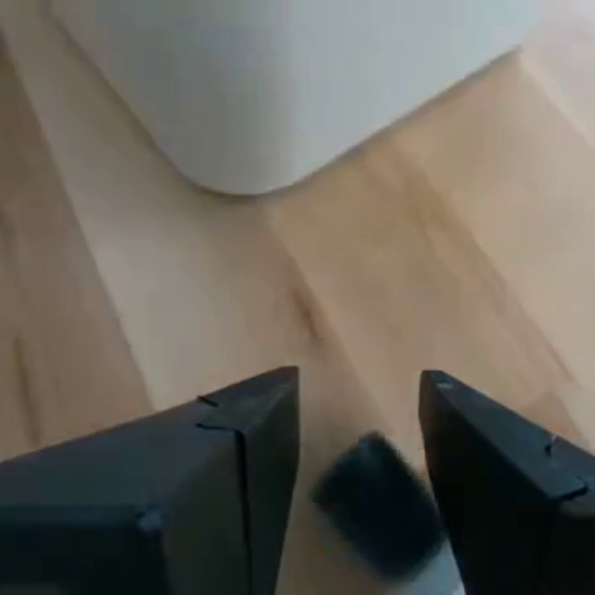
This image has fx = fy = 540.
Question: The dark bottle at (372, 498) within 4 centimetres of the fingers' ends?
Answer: Yes

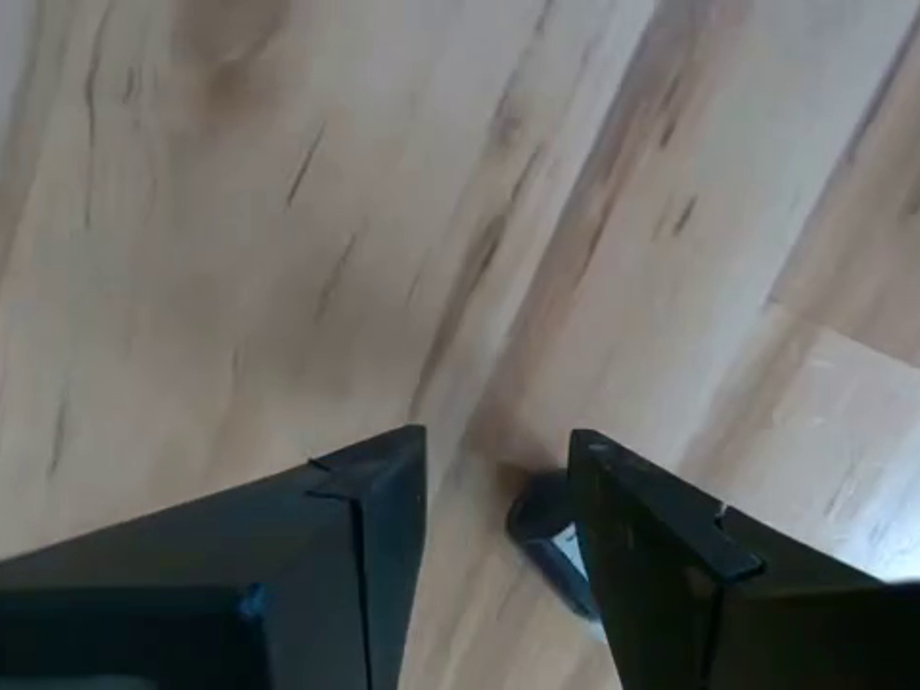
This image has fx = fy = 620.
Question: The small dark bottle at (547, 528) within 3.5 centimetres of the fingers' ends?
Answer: Yes

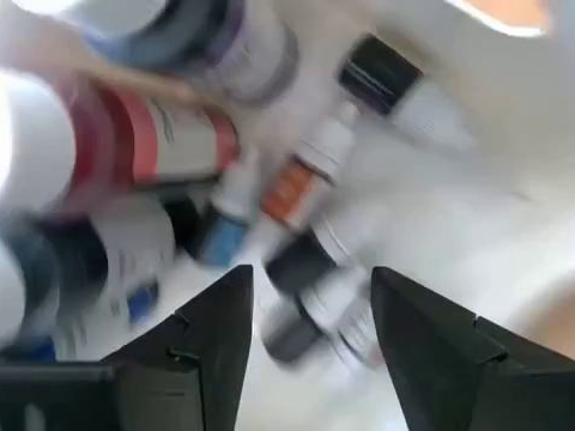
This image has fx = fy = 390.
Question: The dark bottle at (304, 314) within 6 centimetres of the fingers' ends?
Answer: Yes

